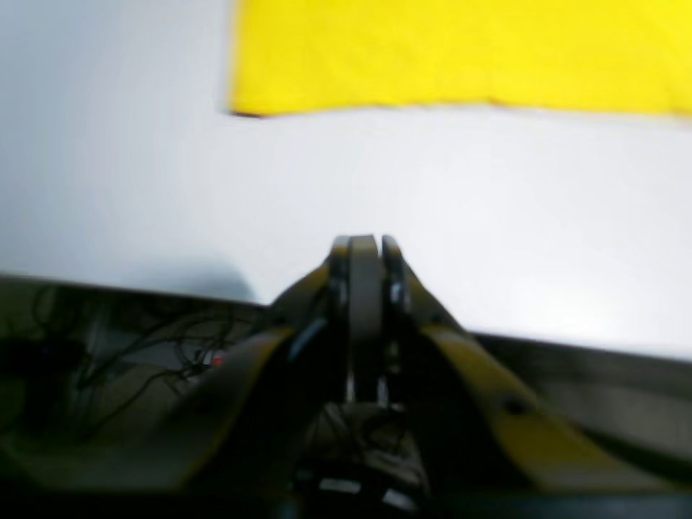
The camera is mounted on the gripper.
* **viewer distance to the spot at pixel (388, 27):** 21.2 centimetres
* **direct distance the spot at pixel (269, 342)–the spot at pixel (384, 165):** 14.0 centimetres
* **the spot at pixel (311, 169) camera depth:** 20.0 centimetres
